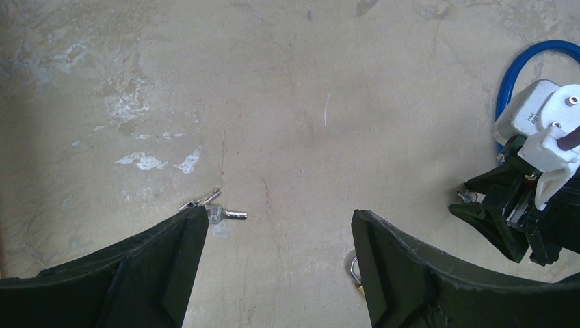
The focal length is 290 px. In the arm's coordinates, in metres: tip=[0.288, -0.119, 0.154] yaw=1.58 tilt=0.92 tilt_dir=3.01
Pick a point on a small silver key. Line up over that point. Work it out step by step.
Small silver key: at (218, 214)
Spot straight below the gripper: (257, 201)
Gap right in the image ≈ -0.037 m
Gap up in the image ≈ -0.014 m
Image right, in the arm's axes = (cos(yaw), sin(yaw)) = (cos(1.58), sin(1.58)) = (-0.009, 1.000)
Image up, in the arm's axes = (-sin(yaw), cos(yaw)) = (-1.000, -0.009)
Move = gap right * image right + gap up * image up = -0.037 * (-0.009, 1.000) + (-0.014) * (-1.000, -0.009) = (0.014, -0.037) m
Target = tip + move = (0.288, -0.119) + (0.014, -0.037) = (0.302, -0.156) m
Distance to move = sqrt(0.014^2 + (-0.037)^2) = 0.040 m
Lined up to begin with (within 0.02 m)? 0.040 >= 0.02, so no
